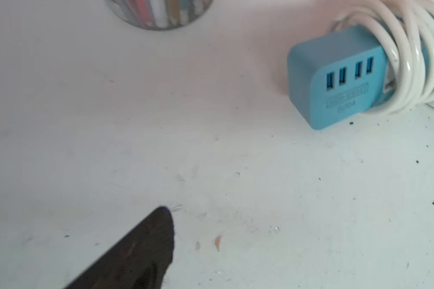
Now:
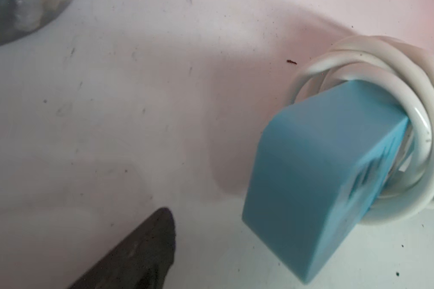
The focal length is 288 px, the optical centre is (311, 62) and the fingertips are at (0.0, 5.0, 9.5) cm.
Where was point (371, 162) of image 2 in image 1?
[343, 69]
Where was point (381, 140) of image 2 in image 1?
[351, 57]
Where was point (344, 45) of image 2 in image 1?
[353, 2]
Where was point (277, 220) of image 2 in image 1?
[297, 99]
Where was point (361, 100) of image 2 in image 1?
[352, 36]
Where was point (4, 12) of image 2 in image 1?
[190, 8]
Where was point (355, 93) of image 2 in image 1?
[350, 31]
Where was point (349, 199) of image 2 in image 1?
[328, 89]
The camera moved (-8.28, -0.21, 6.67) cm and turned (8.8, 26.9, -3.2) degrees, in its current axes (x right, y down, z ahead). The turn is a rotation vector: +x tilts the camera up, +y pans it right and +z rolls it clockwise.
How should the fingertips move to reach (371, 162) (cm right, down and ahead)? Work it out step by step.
Match in image 1: (343, 69)
Lens distortion: small
Corrected for the turn = (343, 69) rotated by (-8.8, -26.9, 3.2) degrees = (200, 114)
Shift in x = 200 - 371 = -171 px
Pixels from centre = 200 - 311 = -111 px
Depth = (focal length * move right - pixels from centre * move ahead) / shift = (288 * (-8.28) - (-111) * 6.67) / (-171) = (-2384.64 - (-740.37)) / (-171) = -1644.27 / (-171) = 9.6 cm
Right of the camera ≈ 2.0 cm
Down from the camera ≈ 3.1 cm
Offset = (right, down, depth) - fingertips = (2.0, 3.1, 9.6) - (0.0, 5.0, 9.5) = (2.0, -1.9, 0.1) cm
Would closing now pinch that exact spot? maybe
